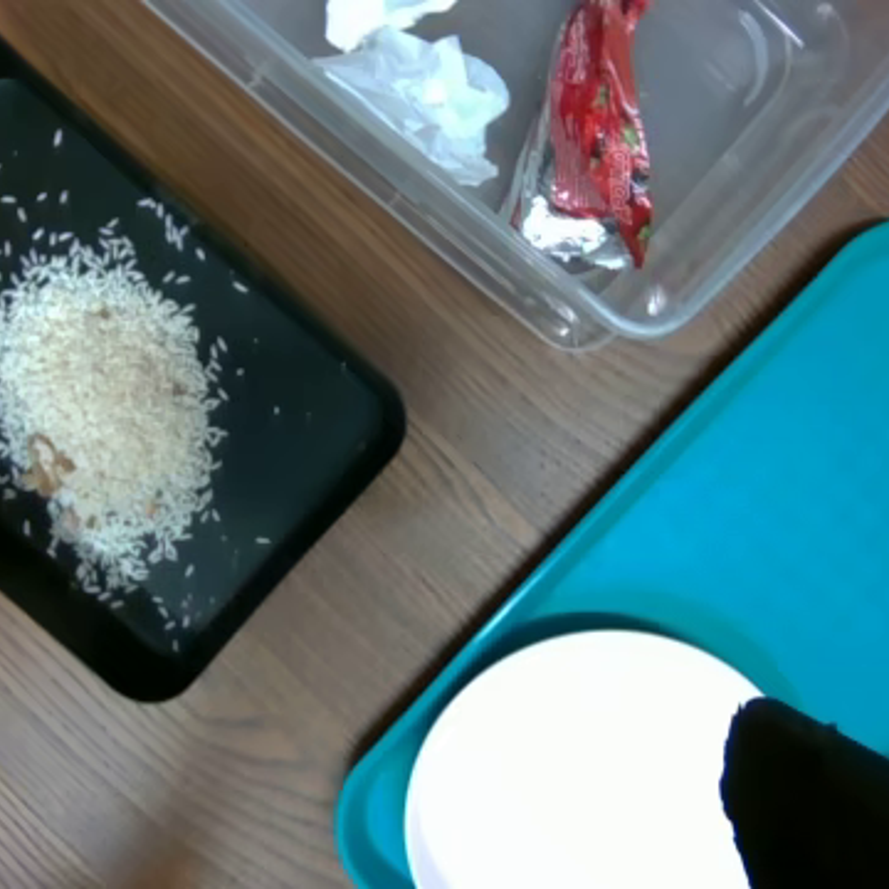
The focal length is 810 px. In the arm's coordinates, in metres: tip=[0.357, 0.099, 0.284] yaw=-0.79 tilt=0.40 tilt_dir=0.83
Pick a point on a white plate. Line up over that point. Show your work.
White plate: pixel (566, 781)
Spot straight below the gripper: (359, 482)
Offset right in the picture ≈ 0.101 m
Offset up in the picture ≈ -0.145 m
Picture right, in the arm's axes = (cos(yaw), sin(yaw)) = (cos(-0.79), sin(-0.79)) = (0.704, -0.710)
Picture up, in the arm's axes = (-sin(yaw), cos(yaw)) = (0.710, 0.704)
Move = offset right × picture right + offset up × picture up = 0.101 × (0.704, -0.710) + (-0.145) × (0.710, 0.704) = (-0.032, -0.174) m
Goal = tip + move = (0.357, 0.099) + (-0.032, -0.174) = (0.325, -0.075) m
Distance to move = √((-0.032)² + (-0.174)²) = 0.177 m
Lined up before moving (within 0.02 m)? 0.177 ≥ 0.02, so no
